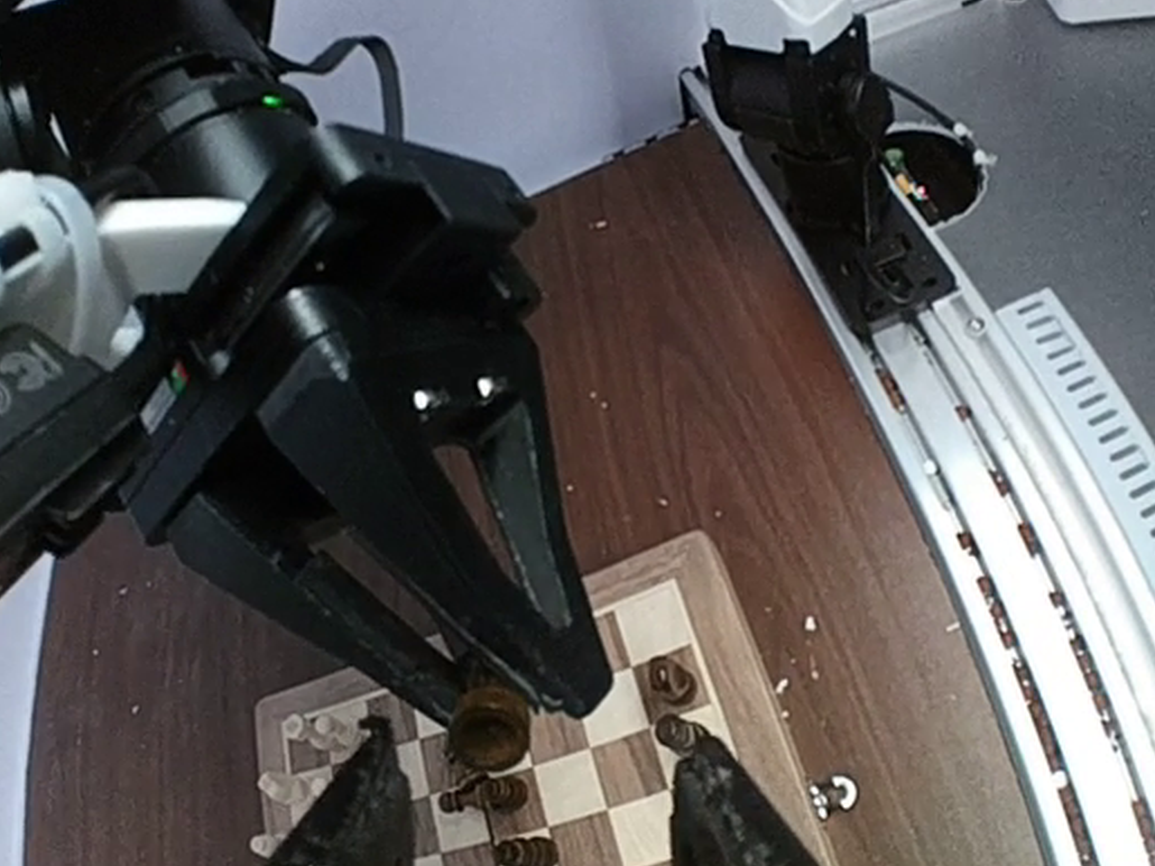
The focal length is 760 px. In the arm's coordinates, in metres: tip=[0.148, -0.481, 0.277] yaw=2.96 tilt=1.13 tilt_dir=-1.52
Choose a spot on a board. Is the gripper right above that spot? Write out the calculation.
Board: at (595, 772)
Spot straight below the gripper: (797, 826)
Offset right in the picture ≈ -0.088 m
Offset up in the picture ≈ 0.035 m
Picture right, in the arm's axes = (cos(yaw), sin(yaw)) = (cos(2.96), sin(2.96)) = (-0.984, 0.181)
Picture up, in the arm's axes = (-sin(yaw), cos(yaw)) = (-0.181, -0.984)
Move = offset right × picture right + offset up × picture up = -0.088 × (-0.984, 0.181) + 0.035 × (-0.181, -0.984) = (0.080, -0.050) m
Target = tip + move = (0.148, -0.481) + (0.080, -0.050) = (0.228, -0.531) m
Distance to move = √(0.080² + (-0.050)²) = 0.094 m
Lined up (within 0.02 m)? 0.094 ≥ 0.02, so no
